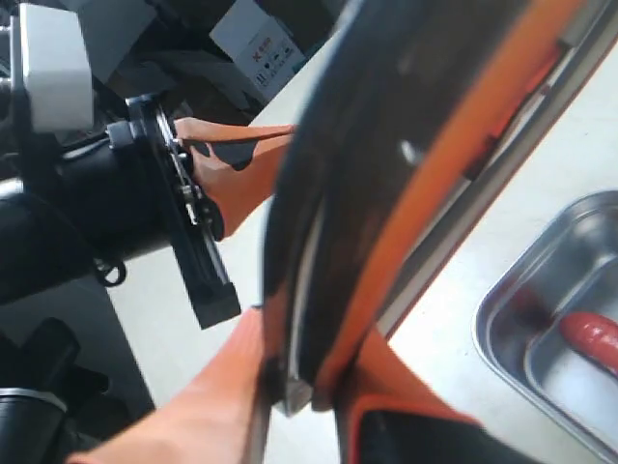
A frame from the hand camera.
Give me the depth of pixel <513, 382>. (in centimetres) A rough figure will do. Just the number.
29
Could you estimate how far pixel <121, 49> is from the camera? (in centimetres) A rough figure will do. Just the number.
181
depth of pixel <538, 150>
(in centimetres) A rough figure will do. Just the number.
47
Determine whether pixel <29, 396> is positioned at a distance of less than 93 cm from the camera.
yep
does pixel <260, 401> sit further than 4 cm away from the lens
yep
